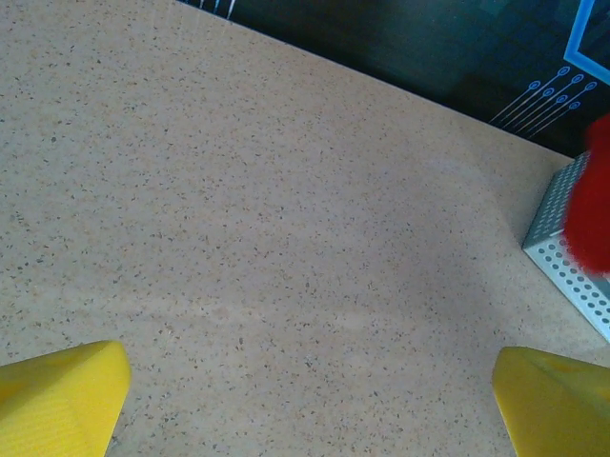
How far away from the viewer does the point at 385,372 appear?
0.354 meters

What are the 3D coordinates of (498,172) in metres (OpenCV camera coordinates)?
(0.322, -0.092, 0.611)

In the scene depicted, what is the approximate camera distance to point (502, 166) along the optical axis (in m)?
0.627

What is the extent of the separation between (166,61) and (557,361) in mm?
438

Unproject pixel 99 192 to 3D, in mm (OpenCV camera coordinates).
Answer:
(-173, -30, 310)

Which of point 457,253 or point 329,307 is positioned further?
point 457,253

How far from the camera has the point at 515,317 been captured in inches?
18.56

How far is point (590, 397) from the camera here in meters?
0.066

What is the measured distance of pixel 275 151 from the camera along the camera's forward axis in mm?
416

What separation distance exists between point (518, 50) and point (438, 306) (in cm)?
42.6

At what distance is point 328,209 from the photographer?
41.3 centimetres

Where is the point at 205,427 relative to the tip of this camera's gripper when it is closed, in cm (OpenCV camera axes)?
(-7.4, 11.2, 17.6)

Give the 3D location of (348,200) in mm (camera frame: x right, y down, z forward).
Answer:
(50, -32, 432)

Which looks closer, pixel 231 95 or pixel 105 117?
pixel 105 117

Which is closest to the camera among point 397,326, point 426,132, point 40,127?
point 40,127

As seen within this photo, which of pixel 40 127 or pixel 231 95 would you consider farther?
pixel 231 95

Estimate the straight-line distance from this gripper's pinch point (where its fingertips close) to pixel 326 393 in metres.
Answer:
0.252

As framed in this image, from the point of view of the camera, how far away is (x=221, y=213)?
35.2cm

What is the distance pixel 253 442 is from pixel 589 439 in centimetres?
26.4

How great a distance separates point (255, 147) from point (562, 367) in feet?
1.198

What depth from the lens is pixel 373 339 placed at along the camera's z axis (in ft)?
1.198

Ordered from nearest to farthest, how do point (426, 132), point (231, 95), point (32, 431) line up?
point (32, 431) → point (231, 95) → point (426, 132)

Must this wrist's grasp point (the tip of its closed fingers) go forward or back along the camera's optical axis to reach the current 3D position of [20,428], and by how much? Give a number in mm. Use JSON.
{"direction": "back", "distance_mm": 31}

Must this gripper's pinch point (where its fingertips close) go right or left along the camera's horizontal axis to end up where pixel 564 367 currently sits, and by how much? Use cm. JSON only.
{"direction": "right", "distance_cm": 5.3}

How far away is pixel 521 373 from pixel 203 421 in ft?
0.821

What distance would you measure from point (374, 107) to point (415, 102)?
0.321 feet

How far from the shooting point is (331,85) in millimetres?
514
